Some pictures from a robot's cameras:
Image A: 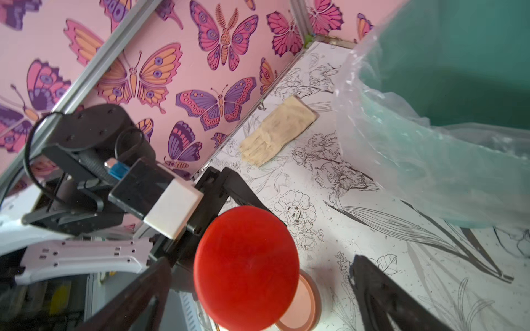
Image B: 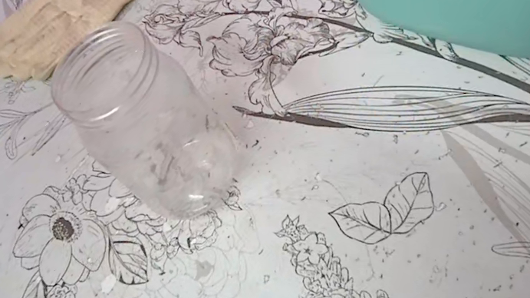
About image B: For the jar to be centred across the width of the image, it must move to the right.
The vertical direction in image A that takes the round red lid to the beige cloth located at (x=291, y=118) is up.
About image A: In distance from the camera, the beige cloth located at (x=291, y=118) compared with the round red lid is farther.
